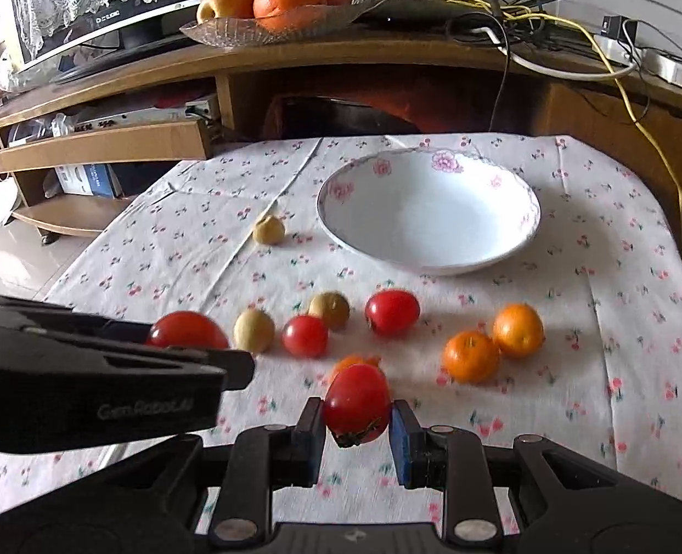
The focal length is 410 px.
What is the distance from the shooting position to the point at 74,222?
73.0cm

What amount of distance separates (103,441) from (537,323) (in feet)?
0.747

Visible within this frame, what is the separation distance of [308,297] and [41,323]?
19.3 cm

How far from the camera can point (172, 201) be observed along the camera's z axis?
428mm

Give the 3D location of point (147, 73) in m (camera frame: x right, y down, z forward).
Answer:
(-0.255, -0.274, 0.452)

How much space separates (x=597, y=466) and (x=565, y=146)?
426 millimetres

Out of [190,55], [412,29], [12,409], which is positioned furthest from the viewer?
[190,55]

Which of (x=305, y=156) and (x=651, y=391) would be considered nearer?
(x=651, y=391)

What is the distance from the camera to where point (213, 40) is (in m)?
0.418

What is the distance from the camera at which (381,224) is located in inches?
13.72

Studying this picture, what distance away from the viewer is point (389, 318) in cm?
25.1

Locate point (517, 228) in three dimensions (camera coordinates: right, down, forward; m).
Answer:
(0.142, -0.042, 0.309)

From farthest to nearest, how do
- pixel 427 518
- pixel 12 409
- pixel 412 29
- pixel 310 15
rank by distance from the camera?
pixel 412 29 > pixel 310 15 > pixel 427 518 > pixel 12 409

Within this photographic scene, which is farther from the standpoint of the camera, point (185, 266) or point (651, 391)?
point (185, 266)

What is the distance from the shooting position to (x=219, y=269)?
0.334 m

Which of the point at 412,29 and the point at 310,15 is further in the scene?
the point at 412,29

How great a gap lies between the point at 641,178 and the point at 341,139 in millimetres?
378

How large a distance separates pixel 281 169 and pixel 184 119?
0.559ft

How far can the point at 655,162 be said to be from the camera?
0.366 metres

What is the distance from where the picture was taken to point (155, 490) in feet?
0.201

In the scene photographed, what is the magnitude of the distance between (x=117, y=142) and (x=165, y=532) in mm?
634

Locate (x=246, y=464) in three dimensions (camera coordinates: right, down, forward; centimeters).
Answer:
(-2.0, 3.8, 7.6)

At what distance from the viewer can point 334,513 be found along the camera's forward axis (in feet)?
0.596
